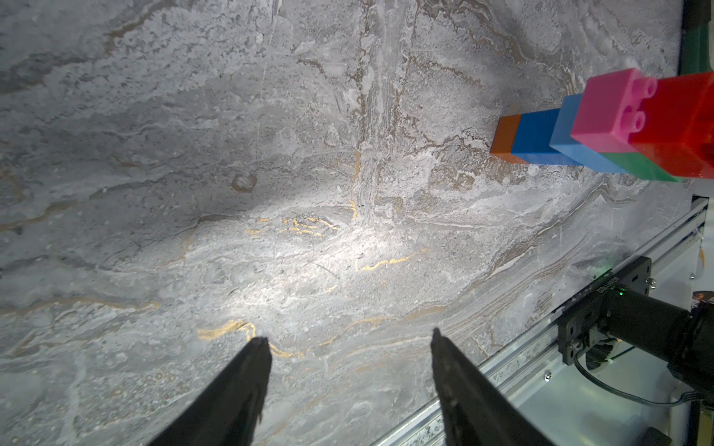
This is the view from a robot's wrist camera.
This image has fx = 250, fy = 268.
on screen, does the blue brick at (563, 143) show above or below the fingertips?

Above

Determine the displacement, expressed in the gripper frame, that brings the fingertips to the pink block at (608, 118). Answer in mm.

133 millimeters right, 70 millimeters up and 73 millimeters forward

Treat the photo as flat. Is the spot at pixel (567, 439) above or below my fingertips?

Below

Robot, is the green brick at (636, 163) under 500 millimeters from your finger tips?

Yes

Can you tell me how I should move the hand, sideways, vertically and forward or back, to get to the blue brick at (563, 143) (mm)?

133 millimeters right, 53 millimeters up and 95 millimeters forward

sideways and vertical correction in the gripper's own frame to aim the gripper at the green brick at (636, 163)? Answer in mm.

172 millimeters right and 44 millimeters up

